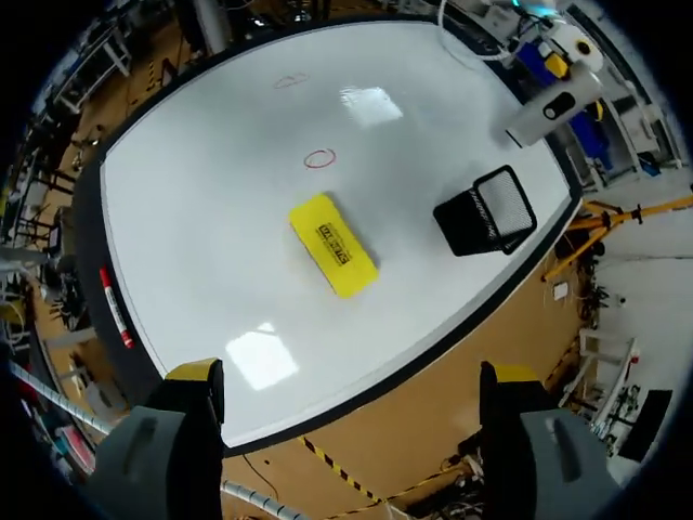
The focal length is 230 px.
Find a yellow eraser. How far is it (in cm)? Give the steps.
Position in the image: (321, 228)
Opposite edges: (304, 203), (361, 288)
Size in the image = √((361 - 304)² + (288 - 203)²) = 102 px
Actual size ≈ 10.9 cm
Distance from the camera = focal length · actual size / size in the image = 230 · 10.9 / 102 = 24.6 cm
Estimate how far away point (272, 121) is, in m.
0.256
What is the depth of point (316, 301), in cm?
25.5
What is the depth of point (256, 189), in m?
0.250
